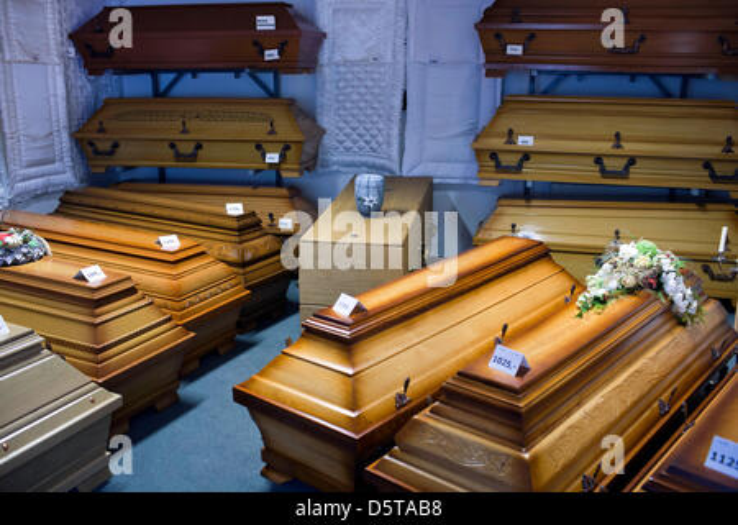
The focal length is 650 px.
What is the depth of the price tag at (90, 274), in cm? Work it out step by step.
Endpoints: (75, 279), (104, 270)
Actual size ≈ 13.1 cm
Size in pixels = √((104 − 75)² + (279 − 270)²) = 30 px
Depth = focal length × actual size ÷ size in pixels = 650 × 13.1 ÷ 30 = 283.8 cm
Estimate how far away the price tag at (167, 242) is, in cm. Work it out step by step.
Endpoints: (156, 242), (180, 242)
Actual size ≈ 12.9 cm
Size in pixels = 180 − 156 = 24 px
Depth = focal length × actual size ÷ size in pixels = 650 × 12.9 ÷ 24 = 349.4 cm
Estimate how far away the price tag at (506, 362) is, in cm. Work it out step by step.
Endpoints: (491, 355), (529, 370)
Actual size ≈ 12.3 cm
Size in pixels = √((529 − 491)² + (370 − 355)²) = 41 px
Depth = focal length × actual size ÷ size in pixels = 650 × 12.3 ÷ 41 = 195.0 cm
